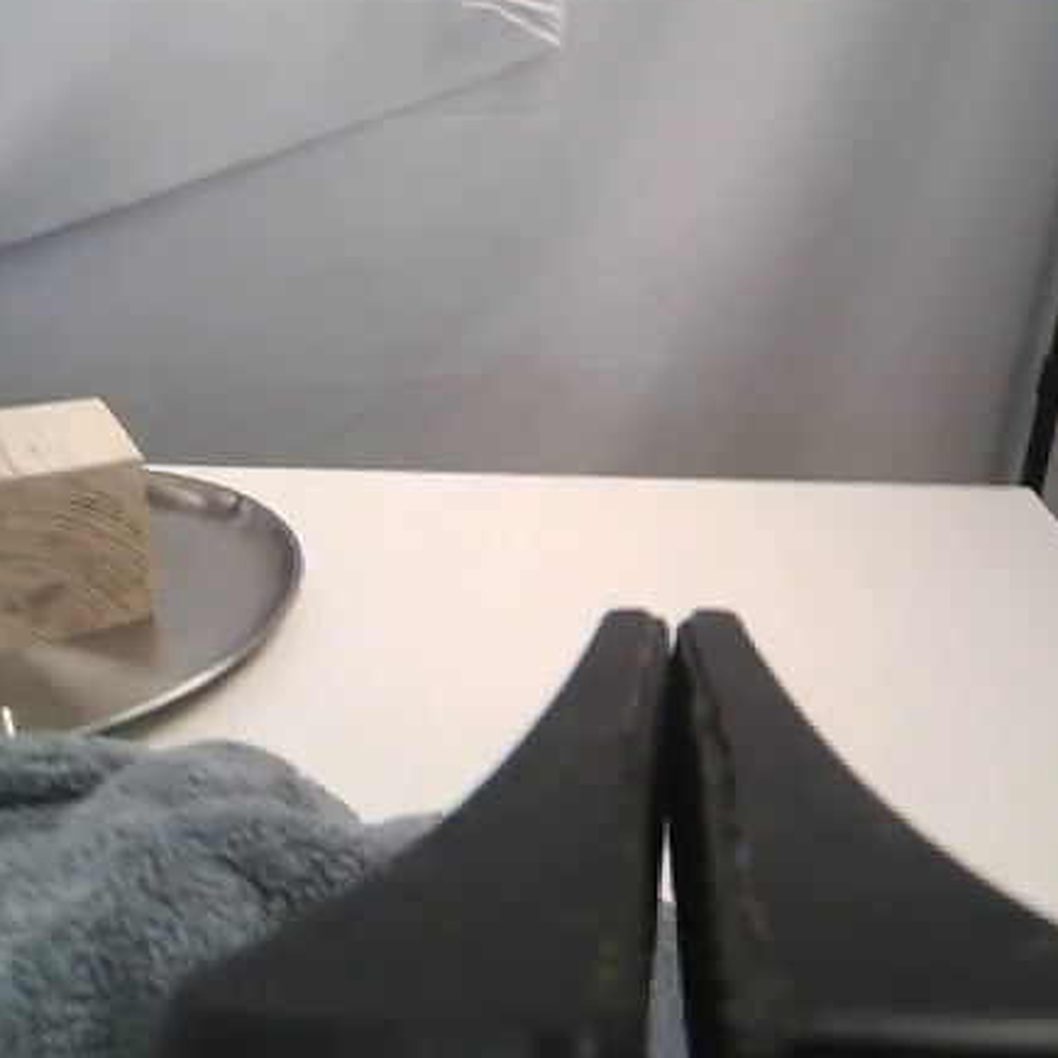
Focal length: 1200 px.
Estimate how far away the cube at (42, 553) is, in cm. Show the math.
True span ≈ 10.7 cm
Endpoints: (17, 408), (58, 642)
Span in pixels = √((58 - 17)² + (642 - 408)²) = 238 px
Distance = focal length × true span / span in pixels = 1200 × 10.7 / 238 = 53.9 cm
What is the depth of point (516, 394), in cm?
114.0
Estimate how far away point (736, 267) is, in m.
1.095
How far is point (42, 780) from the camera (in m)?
0.291
